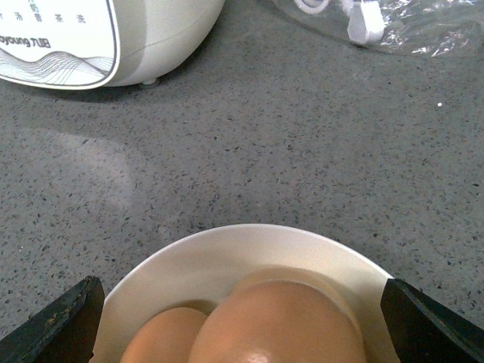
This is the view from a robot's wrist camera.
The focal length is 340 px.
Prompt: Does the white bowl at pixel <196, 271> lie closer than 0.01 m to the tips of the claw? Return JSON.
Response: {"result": false}

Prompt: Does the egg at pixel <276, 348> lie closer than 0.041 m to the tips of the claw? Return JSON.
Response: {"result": true}

